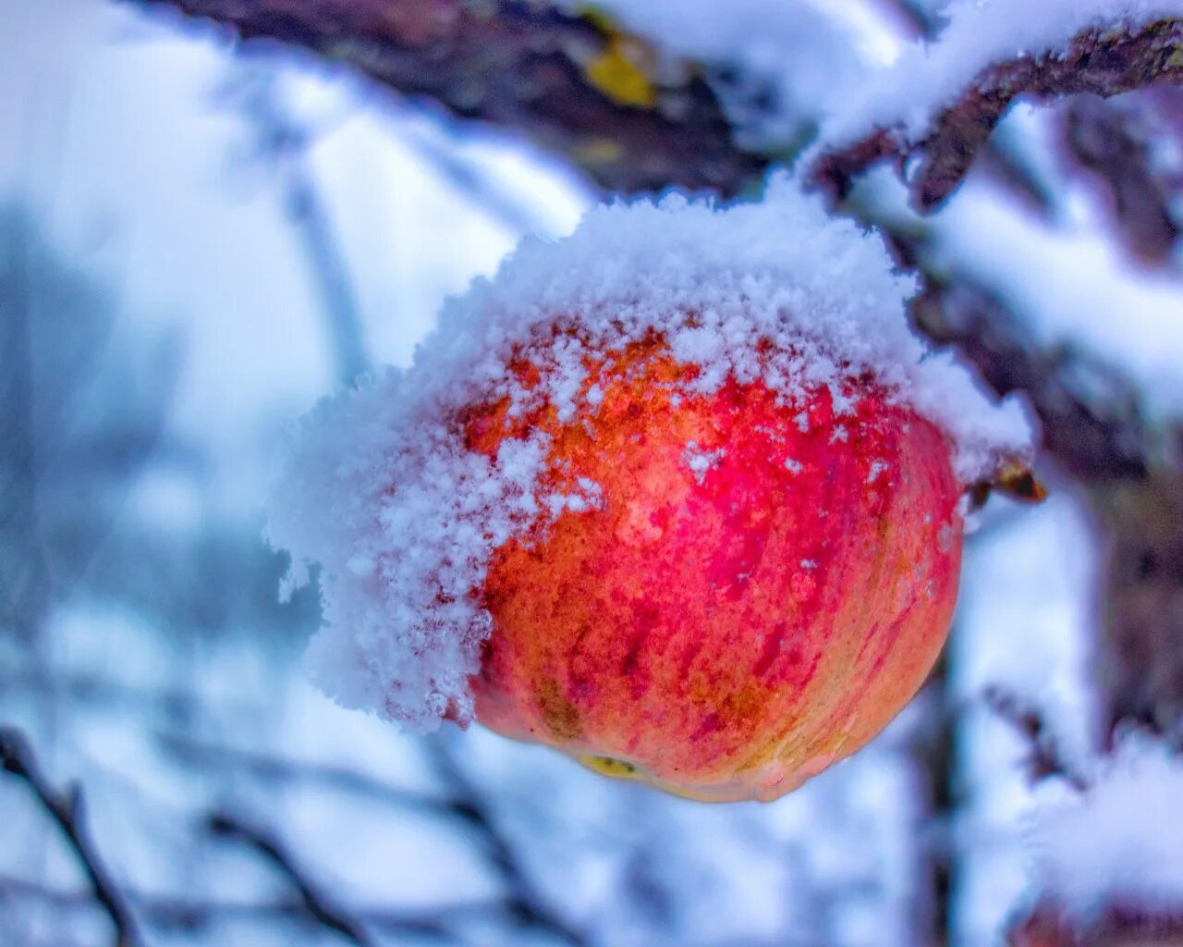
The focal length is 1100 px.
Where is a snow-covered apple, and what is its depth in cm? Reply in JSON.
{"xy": [653, 498], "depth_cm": 14.3}
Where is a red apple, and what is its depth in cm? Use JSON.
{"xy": [716, 571], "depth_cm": 14.5}
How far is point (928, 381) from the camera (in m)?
0.159
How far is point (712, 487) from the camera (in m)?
0.143
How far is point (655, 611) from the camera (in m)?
0.144
